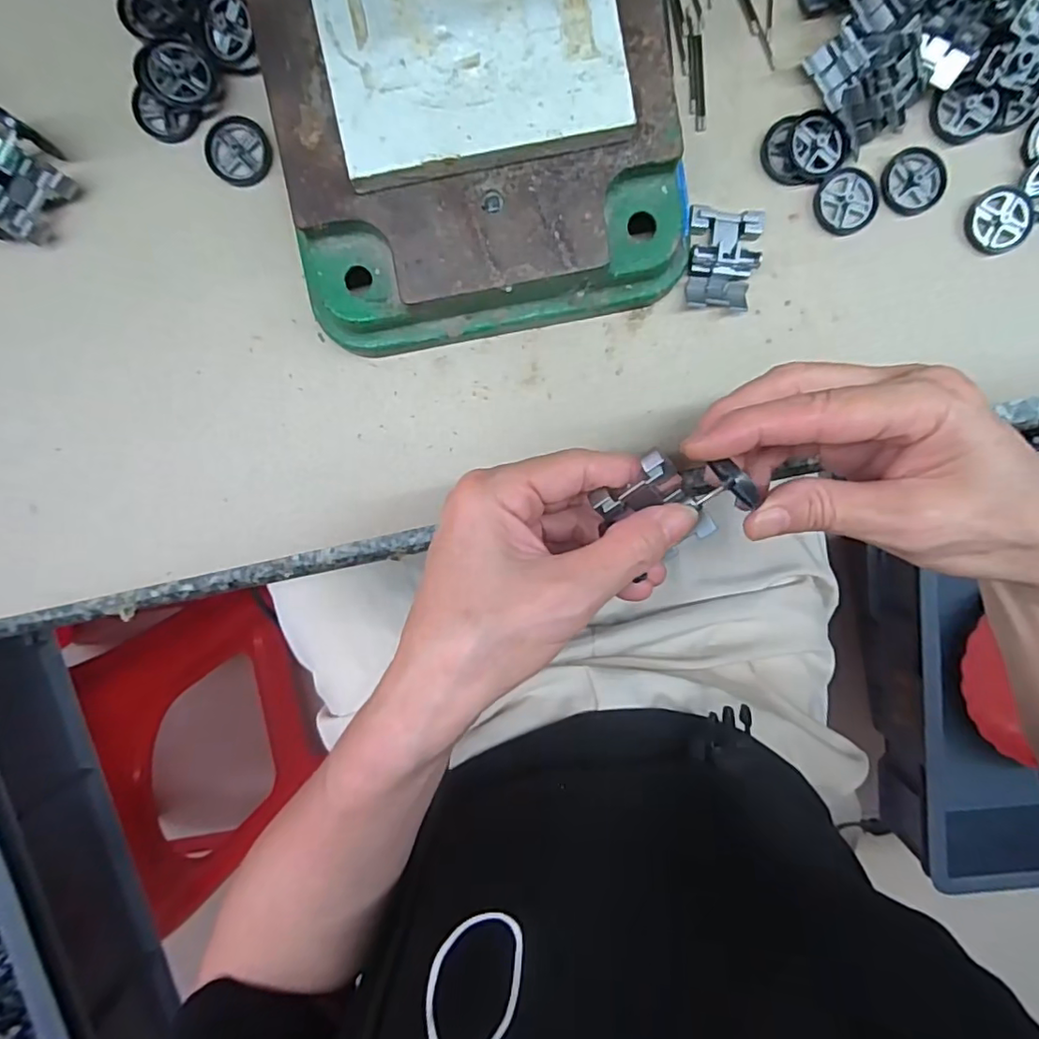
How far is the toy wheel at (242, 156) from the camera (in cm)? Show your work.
Opposite edges: (238, 115), (238, 187)
Actual span ~ 3.2 cm
Apparent span = 187 - 115 = 72 px
Focal length ~ 580 px
Distance from the camera = focal length * actual span / apparent span = 580 * 3.2 / 72 = 25.8 cm
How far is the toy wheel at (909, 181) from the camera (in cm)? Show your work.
Opposite edges: (913, 147), (913, 216)
Actual span ~ 3.1 cm
Apparent span = 216 - 147 = 69 px
Distance from the camera = focal length * actual span / apparent span = 580 * 3.1 / 69 = 26.1 cm
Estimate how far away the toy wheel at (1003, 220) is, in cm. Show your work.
Opposite edges: (963, 220), (1034, 220)
Actual span ~ 3.2 cm
Apparent span = 1034 - 963 = 71 px
Distance from the camera = focal length * actual span / apparent span = 580 * 3.2 / 71 = 26.1 cm
